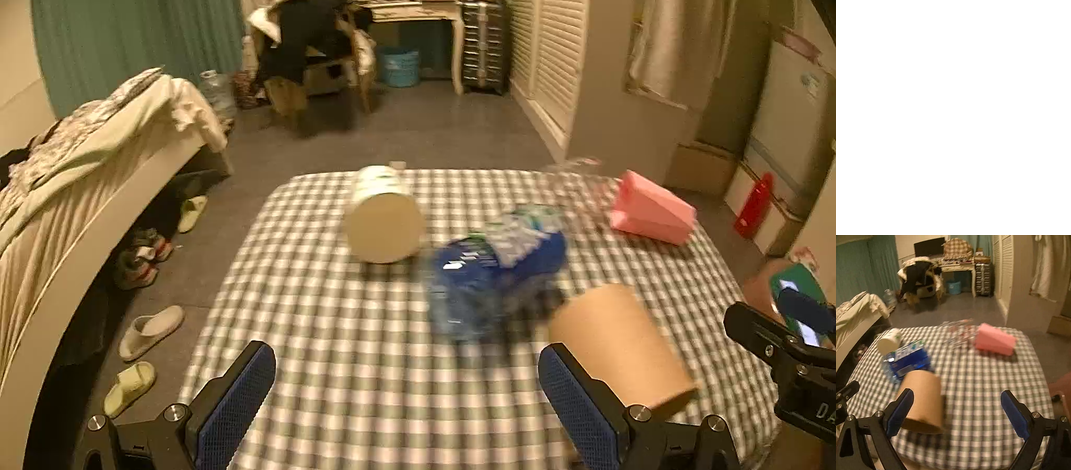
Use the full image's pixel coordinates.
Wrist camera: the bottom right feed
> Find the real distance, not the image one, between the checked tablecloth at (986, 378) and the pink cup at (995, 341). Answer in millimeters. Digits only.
90
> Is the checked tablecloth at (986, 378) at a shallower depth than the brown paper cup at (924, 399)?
No.
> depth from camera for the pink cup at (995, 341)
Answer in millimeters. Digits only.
264
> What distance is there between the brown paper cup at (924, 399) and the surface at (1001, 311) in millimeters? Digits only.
1745
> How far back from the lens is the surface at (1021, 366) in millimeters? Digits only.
251
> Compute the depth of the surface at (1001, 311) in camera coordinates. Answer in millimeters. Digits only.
1562
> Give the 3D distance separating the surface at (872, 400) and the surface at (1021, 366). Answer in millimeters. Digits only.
381
